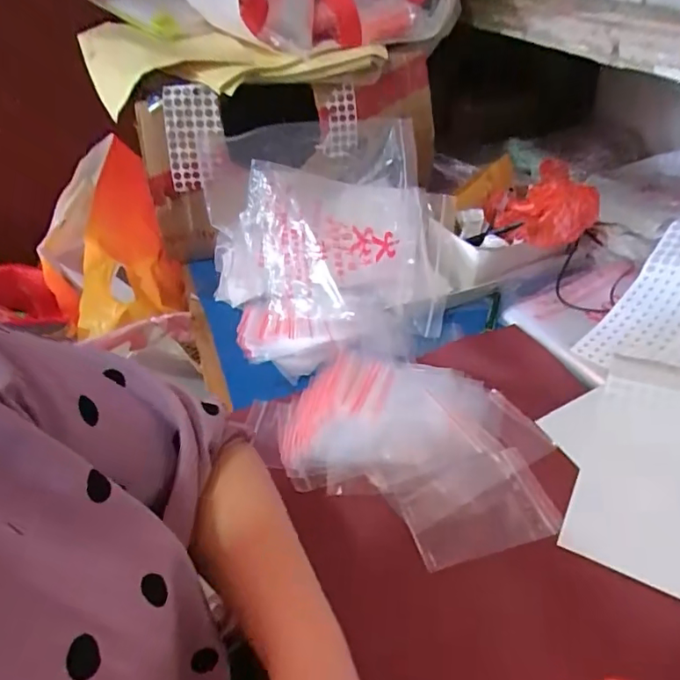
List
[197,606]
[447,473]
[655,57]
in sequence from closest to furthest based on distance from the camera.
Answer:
[197,606], [447,473], [655,57]

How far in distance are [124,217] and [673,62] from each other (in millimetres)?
850

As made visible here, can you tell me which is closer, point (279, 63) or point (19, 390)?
point (19, 390)

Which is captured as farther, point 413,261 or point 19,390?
point 413,261

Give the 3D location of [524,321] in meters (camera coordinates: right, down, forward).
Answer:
(0.215, -0.021, 0.631)

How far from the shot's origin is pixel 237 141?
2.289 ft

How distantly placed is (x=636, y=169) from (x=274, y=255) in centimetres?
65.4

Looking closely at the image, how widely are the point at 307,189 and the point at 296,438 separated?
0.345 metres

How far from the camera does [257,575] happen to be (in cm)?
28.9

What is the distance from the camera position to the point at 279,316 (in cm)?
65.1

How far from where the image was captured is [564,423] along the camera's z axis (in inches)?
20.56

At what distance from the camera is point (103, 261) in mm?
756

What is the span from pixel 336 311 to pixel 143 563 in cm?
42.2

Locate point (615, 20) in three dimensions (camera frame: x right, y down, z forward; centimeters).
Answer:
(30.5, -35.3, 60.0)

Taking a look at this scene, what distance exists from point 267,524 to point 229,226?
479mm

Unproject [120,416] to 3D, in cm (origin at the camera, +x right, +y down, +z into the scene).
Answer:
(-12.4, 4.3, 30.7)

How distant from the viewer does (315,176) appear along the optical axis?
0.706 metres

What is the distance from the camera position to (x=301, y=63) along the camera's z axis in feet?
2.165

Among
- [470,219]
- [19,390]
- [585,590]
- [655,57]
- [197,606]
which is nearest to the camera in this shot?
[19,390]

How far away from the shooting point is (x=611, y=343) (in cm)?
58.2

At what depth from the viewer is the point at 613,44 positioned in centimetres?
61.6

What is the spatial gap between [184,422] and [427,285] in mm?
382
